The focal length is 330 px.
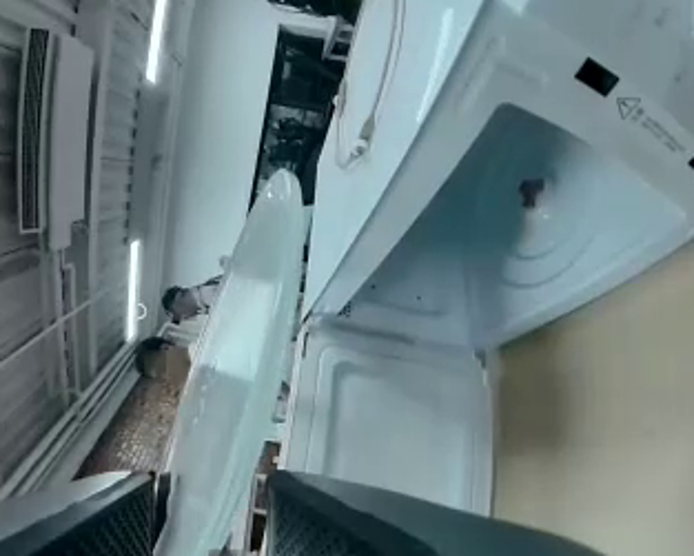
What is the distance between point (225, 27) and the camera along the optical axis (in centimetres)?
344.6

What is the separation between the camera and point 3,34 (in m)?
1.143

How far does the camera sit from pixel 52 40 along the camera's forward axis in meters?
1.347

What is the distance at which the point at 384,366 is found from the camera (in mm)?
393

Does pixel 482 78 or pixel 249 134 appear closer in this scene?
pixel 482 78

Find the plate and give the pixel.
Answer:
[238,335]

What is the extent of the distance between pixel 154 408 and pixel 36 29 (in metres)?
3.980

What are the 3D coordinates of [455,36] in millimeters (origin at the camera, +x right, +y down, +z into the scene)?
(52, -99, 134)

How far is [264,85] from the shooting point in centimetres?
381.5

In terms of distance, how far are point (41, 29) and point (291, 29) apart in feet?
9.982

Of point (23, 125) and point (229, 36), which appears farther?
point (229, 36)

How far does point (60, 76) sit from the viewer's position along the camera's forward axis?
5.028 feet

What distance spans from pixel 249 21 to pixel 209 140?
1.577m

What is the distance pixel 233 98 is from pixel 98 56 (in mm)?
1886

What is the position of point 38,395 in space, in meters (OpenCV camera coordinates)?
(-2.731, 1.095, 2.056)

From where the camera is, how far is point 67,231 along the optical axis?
6.620 feet

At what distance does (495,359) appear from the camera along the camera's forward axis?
1.437ft

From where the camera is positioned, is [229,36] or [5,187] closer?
[5,187]
